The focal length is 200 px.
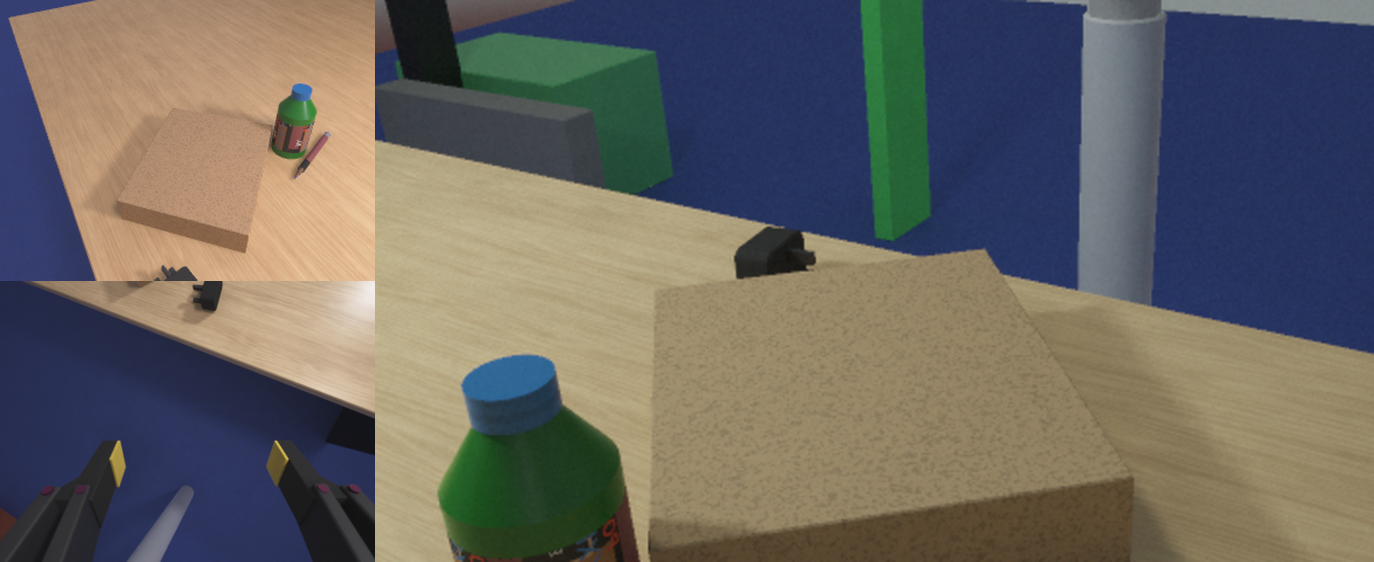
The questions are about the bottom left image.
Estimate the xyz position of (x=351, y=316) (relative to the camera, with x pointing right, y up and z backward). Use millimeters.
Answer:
(249, 159, -301)

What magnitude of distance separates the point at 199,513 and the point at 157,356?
0.997m

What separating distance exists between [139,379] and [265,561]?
4.313ft

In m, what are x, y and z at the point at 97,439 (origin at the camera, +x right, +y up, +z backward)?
(-0.613, -0.123, -1.351)

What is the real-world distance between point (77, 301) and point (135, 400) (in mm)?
870

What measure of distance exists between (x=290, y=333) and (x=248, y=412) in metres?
0.834

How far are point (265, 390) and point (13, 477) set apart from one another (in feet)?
6.309

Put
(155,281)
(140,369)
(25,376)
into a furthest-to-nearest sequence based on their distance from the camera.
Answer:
1. (25,376)
2. (140,369)
3. (155,281)

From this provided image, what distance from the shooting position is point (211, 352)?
36.0 cm

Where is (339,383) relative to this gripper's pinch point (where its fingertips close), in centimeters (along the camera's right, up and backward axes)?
(22.8, 8.1, -17.3)

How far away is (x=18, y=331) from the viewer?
4.866 feet

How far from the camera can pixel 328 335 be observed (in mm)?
308

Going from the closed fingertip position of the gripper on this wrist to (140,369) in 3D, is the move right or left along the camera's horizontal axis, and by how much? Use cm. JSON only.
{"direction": "left", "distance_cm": 30.9}

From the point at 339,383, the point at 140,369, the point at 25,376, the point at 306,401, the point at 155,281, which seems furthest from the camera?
the point at 25,376

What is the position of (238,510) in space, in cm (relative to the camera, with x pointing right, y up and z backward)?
(29.5, -51.6, -115.2)

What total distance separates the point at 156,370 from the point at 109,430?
1.671ft

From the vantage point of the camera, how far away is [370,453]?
0.700 m

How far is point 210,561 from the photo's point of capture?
119.4 cm

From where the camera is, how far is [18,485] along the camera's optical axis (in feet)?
4.968

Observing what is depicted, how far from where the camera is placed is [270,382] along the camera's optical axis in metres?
1.099

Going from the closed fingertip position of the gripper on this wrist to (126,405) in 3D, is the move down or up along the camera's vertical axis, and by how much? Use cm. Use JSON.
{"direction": "up", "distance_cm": 12.6}

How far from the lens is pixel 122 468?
0.426 ft

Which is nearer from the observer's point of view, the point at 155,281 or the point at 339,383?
the point at 339,383

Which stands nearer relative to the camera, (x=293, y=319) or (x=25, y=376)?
(x=293, y=319)

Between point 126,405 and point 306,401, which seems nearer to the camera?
point 306,401

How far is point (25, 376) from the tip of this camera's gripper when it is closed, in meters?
1.849

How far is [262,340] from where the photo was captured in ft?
1.081
